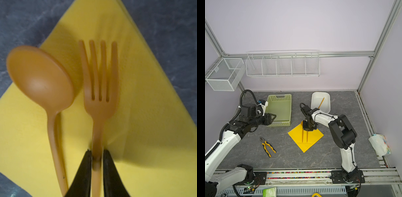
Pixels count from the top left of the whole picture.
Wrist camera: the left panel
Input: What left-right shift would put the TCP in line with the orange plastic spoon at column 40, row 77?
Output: 3.2 cm left.
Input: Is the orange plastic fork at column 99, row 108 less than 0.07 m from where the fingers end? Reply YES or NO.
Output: YES.
